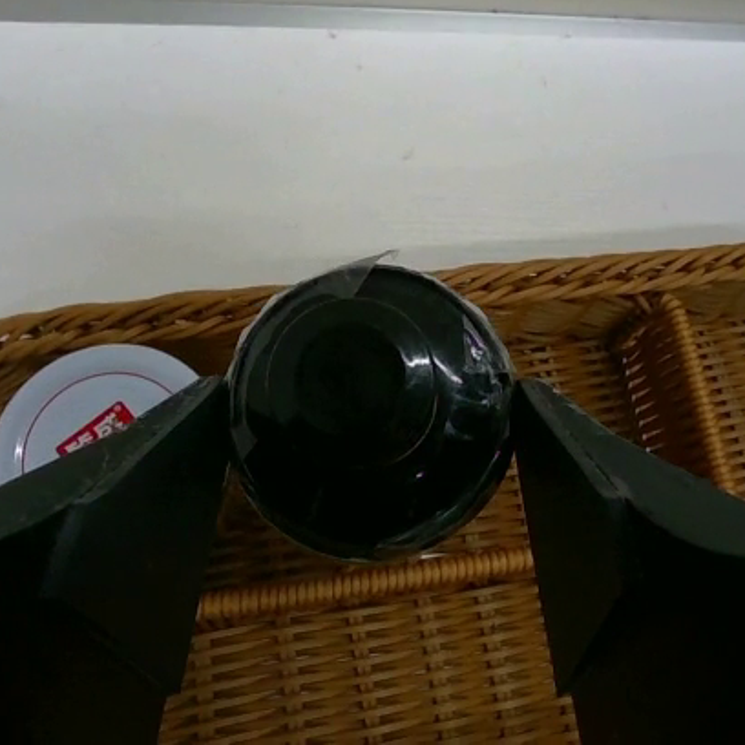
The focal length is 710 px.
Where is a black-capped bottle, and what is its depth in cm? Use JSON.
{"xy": [367, 380], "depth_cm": 13.1}
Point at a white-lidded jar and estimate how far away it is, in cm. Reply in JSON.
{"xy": [79, 417], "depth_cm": 19.1}
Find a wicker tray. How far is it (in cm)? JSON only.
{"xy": [736, 398], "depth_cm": 32.4}
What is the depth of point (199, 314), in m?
0.25
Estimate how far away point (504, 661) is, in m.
0.27
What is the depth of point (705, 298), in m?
0.30
